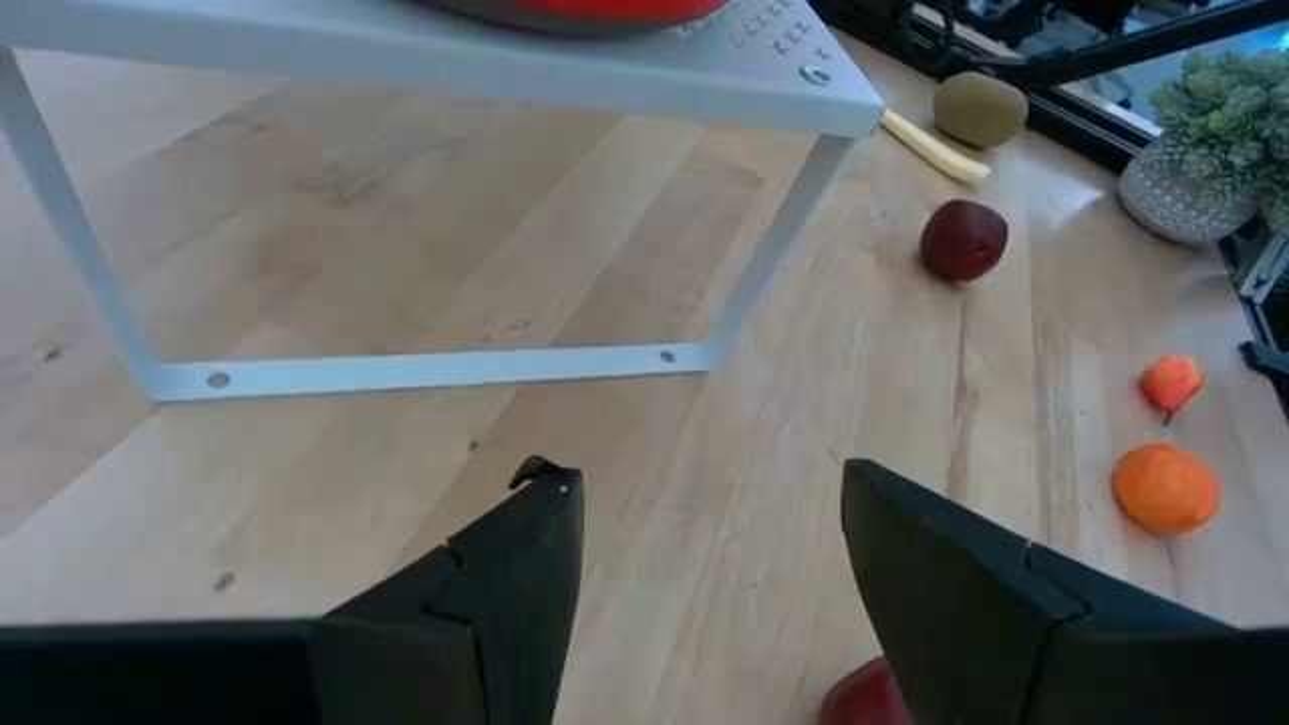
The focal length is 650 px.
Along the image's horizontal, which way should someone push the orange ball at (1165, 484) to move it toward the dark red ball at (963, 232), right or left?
Left

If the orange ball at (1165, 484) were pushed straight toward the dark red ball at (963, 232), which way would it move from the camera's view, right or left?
Left

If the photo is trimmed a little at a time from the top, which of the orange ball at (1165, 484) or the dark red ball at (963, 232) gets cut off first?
The dark red ball

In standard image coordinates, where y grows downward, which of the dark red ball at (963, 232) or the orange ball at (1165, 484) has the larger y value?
The orange ball

